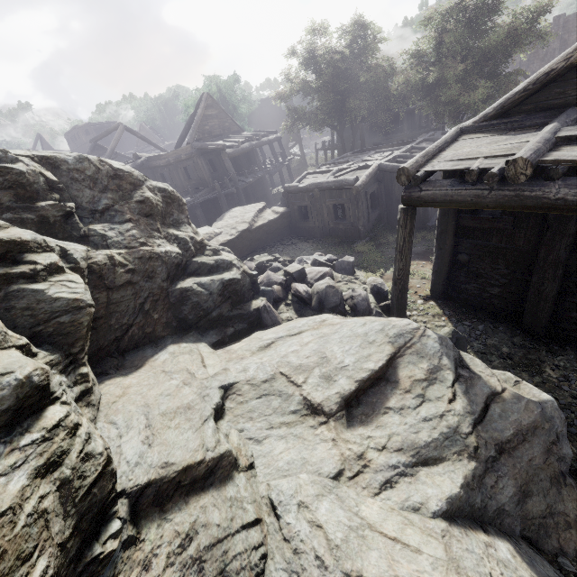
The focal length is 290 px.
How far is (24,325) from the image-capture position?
3.50 meters

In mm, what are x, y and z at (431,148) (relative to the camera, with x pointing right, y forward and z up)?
(3421, 6906, 3356)

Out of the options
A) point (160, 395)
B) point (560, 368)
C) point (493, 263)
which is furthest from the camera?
point (493, 263)

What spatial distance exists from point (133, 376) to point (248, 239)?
35.9ft

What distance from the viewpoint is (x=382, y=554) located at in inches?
126

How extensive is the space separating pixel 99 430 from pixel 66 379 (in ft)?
2.91

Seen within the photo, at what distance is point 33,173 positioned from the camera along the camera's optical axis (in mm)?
5133

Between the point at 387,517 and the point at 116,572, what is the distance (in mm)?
3091

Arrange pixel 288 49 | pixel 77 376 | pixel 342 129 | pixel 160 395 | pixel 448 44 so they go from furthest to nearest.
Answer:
pixel 342 129 → pixel 288 49 → pixel 448 44 → pixel 160 395 → pixel 77 376

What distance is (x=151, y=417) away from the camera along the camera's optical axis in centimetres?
425

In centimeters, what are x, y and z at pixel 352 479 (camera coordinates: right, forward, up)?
(91, 413, -273)

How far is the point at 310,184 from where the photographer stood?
15.0 meters

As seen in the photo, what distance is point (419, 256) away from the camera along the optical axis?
40.5 feet

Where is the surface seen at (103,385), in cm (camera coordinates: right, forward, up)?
(-307, 478, -161)

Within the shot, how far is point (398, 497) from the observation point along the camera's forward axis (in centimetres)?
396

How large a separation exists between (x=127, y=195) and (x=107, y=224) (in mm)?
1126

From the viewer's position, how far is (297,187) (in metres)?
15.6

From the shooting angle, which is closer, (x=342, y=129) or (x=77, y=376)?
(x=77, y=376)

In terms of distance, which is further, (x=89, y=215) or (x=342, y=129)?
(x=342, y=129)

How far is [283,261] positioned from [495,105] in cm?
836

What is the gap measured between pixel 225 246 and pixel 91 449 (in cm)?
1188

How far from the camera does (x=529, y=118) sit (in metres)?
6.19
